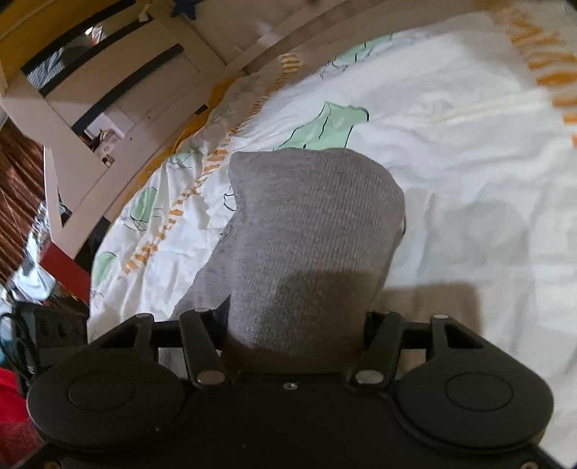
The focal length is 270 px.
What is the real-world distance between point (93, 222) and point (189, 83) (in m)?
0.812

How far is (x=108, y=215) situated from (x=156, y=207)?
37.2 centimetres

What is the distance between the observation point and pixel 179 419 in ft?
0.139

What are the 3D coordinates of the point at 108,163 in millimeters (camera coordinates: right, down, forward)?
(-771, -308, 912)

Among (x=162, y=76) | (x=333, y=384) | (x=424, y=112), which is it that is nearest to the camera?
(x=333, y=384)

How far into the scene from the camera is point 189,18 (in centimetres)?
100.4

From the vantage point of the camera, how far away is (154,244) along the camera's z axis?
0.633 m

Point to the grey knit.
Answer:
[314,224]

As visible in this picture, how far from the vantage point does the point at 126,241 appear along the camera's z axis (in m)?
0.675

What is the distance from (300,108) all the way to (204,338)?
0.578m

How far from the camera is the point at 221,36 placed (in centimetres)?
108.9

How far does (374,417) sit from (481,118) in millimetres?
283

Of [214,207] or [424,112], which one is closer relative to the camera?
[424,112]

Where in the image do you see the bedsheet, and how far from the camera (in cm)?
[469,144], 19.8 cm

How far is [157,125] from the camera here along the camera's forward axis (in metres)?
1.044

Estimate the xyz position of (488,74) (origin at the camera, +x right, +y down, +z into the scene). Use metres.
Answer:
(0.253, -0.209, 0.230)

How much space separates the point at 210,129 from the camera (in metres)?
0.902

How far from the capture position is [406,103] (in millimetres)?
310

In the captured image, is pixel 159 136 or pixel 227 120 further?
pixel 159 136
